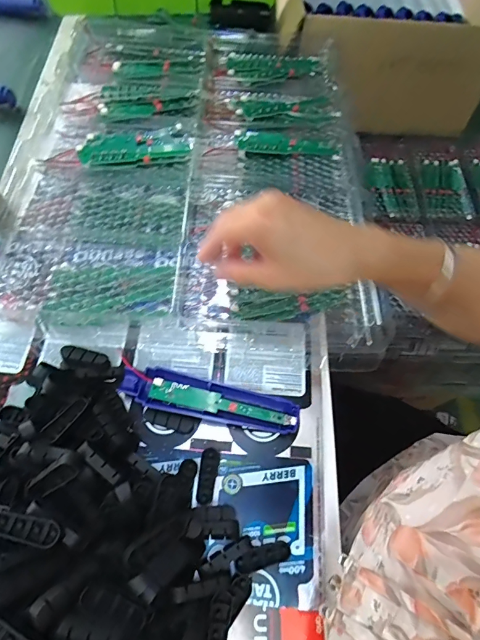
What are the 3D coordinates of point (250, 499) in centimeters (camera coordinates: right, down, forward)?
(1.0, 16.3, 34.3)

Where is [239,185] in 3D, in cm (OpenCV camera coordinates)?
(0.0, -18.0, 50.3)

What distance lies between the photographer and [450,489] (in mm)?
231

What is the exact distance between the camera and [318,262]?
276mm

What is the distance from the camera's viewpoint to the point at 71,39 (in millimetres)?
599

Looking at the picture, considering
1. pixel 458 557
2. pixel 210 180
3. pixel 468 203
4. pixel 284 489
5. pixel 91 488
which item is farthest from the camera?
pixel 468 203

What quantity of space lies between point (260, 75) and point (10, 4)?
49.0cm

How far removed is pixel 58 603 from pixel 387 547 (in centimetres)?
22.4

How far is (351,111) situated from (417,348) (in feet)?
2.743

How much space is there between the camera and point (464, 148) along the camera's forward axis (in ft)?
2.517

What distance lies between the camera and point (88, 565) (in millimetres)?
276

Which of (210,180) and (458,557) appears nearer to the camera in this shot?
(458,557)

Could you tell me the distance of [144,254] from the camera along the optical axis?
441 millimetres

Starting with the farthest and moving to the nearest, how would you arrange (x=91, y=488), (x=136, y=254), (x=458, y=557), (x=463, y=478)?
1. (x=136, y=254)
2. (x=91, y=488)
3. (x=463, y=478)
4. (x=458, y=557)

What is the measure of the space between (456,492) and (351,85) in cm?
112.6

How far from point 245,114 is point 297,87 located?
117 mm

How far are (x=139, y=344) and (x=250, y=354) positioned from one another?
0.382 feet

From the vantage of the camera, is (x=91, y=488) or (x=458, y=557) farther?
(x=91, y=488)

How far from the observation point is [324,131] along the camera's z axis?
55.6cm

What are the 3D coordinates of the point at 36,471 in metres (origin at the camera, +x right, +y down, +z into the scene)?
(-0.165, 0.123, 0.305)

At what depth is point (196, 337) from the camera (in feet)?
1.321

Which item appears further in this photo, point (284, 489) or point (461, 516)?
point (284, 489)

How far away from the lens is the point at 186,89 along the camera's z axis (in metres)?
0.579
